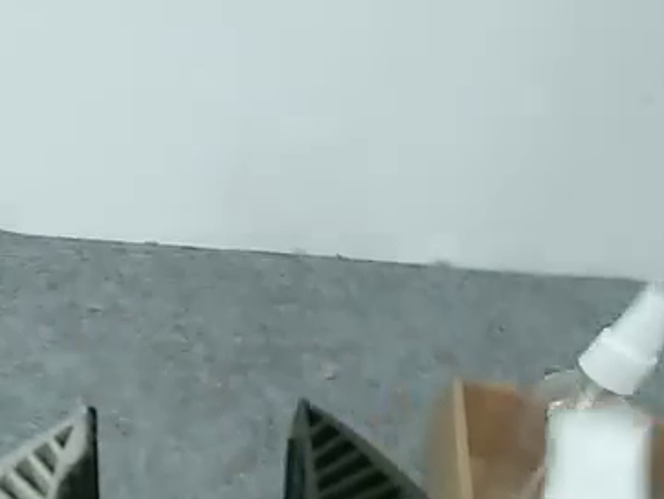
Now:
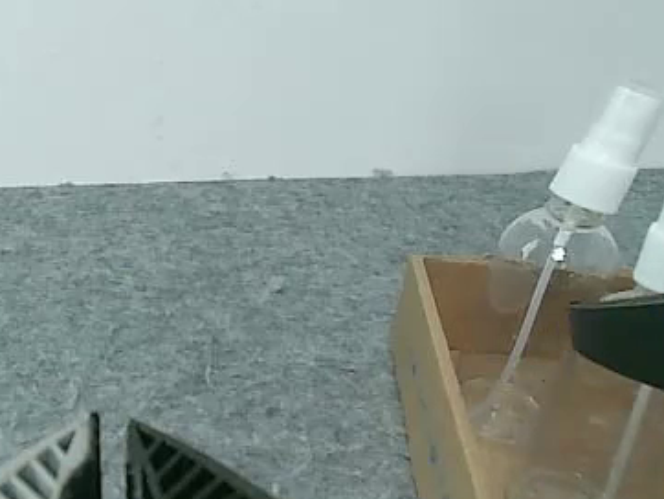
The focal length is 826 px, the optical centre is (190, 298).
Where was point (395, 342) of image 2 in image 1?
[429, 444]
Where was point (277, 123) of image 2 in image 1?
[350, 203]
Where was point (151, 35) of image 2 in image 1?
[244, 118]
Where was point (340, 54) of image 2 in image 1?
[416, 149]
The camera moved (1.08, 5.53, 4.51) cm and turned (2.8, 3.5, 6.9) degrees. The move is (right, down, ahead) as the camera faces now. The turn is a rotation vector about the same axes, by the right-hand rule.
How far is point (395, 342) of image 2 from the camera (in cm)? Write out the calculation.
Same point in image 1: (429, 444)
Lens distortion: small
With the camera's turn undone = (429, 444) rotated by (-2.8, -3.5, -6.9) degrees = (395, 457)
Parallax in y = 457 − 342 = 115 px
Pixels from centre = 457 − 298 = 159 px
Depth = (focal length × move down − pixels from centre × move ahead) / parallax = (826 × 5.53 − 159 × 4.51) / 115 = (4567.78 − 717.09) / 115 = 3850.69 / 115 = 33.5 cm
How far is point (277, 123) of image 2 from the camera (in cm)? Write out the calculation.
Same point in image 1: (350, 203)
Lens distortion: small
With the camera's turn undone = (350, 203) rotated by (-2.8, -3.5, -6.9) degrees = (288, 229)
Parallax in y = 229 − 123 = 106 px
Pixels from centre = 229 − 298 = -69 px
Depth = (focal length × move down − pixels from centre × move ahead) / parallax = (826 × 5.53 − (-69) × 4.51) / 106 = (4567.78 − (-311.19)) / 106 = 4878.97 / 106 = 46.0 cm
